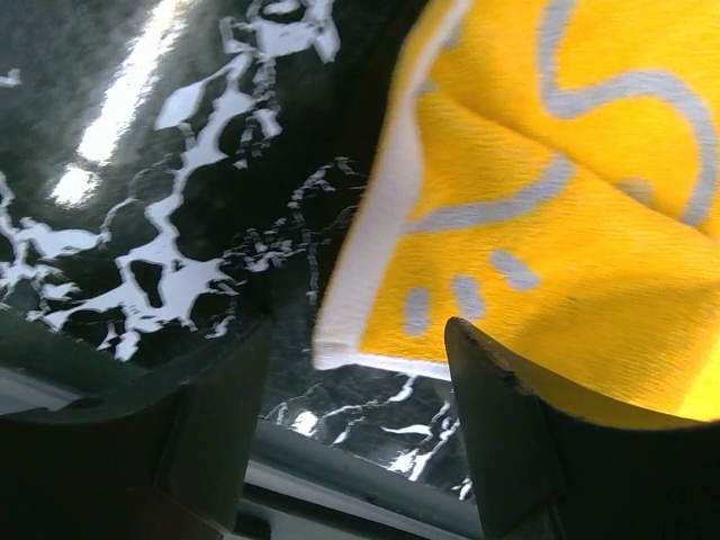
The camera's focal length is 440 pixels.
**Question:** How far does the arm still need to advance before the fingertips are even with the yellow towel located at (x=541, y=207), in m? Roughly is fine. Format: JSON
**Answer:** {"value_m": 0.02}

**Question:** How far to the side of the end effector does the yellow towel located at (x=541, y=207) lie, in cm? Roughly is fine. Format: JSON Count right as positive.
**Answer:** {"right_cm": 6}

